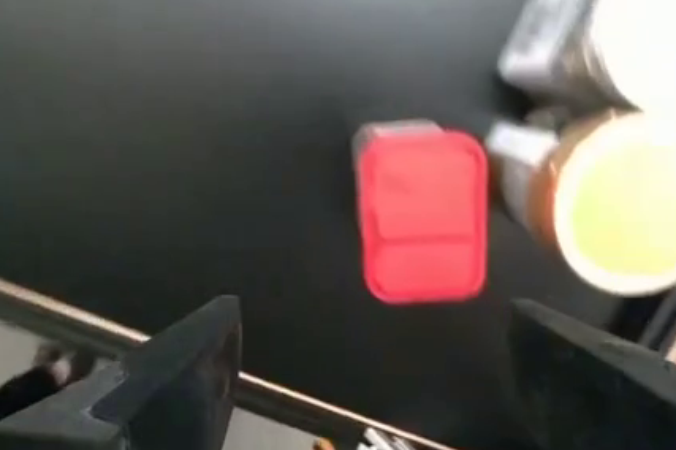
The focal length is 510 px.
If the white-lidded jar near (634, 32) slid straight toward the gripper, which way would it move across this image, left or right?
[1] right [2] left

2

From the camera's view, which side of the gripper, right or left, is the same side the round white lid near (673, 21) is on?
[1] left [2] right

2

Which word, right or left, makes 'the round white lid is not to the ___ of the gripper' true from the camera's view?
[1] left [2] right

1

